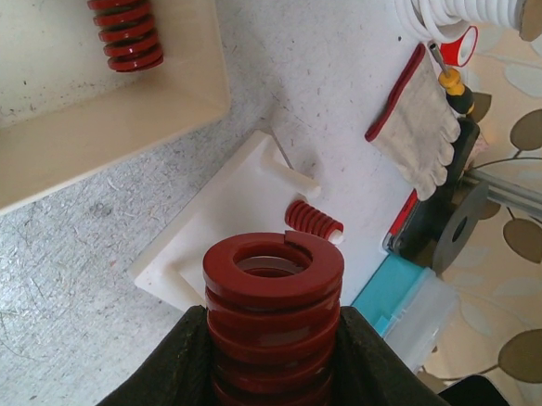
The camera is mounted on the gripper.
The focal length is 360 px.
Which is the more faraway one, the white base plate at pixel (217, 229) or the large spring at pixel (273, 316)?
white base plate
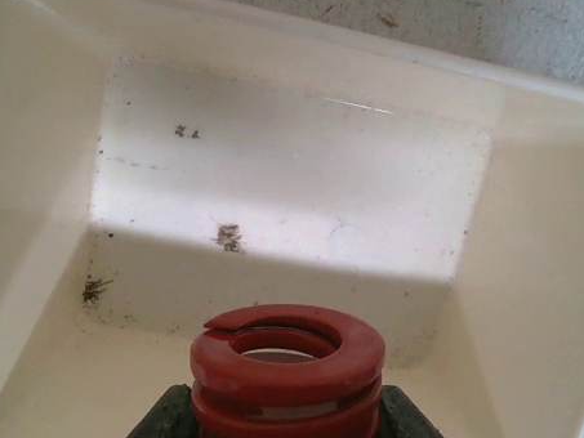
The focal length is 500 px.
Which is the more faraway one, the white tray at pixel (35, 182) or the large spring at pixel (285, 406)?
white tray
